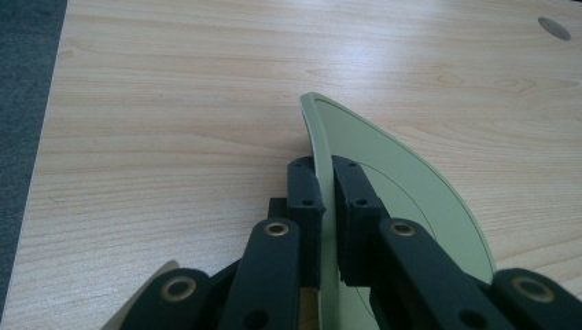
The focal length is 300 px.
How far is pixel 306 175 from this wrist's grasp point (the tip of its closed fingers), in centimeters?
1.9

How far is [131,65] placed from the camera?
187 mm

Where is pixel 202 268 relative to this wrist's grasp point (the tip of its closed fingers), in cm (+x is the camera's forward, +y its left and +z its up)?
(2.5, 5.1, -4.2)

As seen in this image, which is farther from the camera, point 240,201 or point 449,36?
point 449,36

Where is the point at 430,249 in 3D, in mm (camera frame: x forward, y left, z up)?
(64, -30, -18)

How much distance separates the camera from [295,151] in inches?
7.23

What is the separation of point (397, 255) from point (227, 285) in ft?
0.124

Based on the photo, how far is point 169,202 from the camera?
0.149m

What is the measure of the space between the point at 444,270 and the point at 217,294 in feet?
0.150

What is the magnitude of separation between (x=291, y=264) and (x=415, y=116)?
0.203 meters

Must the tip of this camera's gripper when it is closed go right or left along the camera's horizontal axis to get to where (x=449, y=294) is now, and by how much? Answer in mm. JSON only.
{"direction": "right", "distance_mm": 17}

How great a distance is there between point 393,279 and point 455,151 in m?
0.189

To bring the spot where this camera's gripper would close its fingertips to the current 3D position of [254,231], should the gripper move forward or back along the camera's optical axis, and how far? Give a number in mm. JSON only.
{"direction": "back", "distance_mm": 41}

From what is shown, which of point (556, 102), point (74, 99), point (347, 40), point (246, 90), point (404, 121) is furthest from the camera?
point (556, 102)

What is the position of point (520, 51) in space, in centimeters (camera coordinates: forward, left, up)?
(33.6, -26.3, 12.9)

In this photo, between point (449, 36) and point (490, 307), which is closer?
point (490, 307)

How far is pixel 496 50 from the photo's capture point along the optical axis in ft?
1.054

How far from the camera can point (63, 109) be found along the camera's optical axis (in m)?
0.160

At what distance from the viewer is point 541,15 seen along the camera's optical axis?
41.0cm

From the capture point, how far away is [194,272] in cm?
6.2

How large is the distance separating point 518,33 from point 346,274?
427mm

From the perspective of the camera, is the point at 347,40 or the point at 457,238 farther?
the point at 347,40

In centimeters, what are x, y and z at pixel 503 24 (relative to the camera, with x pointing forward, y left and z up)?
(36.2, -26.2, 17.3)

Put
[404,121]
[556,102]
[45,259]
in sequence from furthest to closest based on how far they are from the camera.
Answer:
1. [556,102]
2. [404,121]
3. [45,259]

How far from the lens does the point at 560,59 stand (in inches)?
13.84

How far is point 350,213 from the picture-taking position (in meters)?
0.078

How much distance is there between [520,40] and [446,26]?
0.110 m
